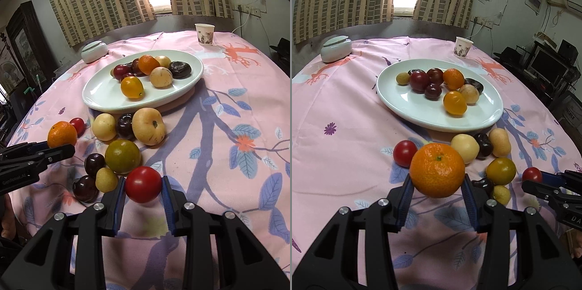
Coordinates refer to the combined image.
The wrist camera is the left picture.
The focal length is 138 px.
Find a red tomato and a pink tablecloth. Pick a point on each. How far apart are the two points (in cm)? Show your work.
Red tomato: pixel (143, 184), depth ≈ 10.6 cm
Pink tablecloth: pixel (246, 107), depth ≈ 16.6 cm
Difference in the image plane ≈ 18.6 cm
Depth difference = 16.6 − 10.6 = 6.0 cm
Total distance = √(difference in the image plane² + depth difference²) = √(18.6² + 6.0²) = 19.5 cm
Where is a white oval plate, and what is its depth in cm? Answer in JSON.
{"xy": [99, 98], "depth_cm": 26.6}
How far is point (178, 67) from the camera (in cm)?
22.8
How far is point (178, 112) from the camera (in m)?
0.199
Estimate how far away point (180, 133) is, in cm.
17.5
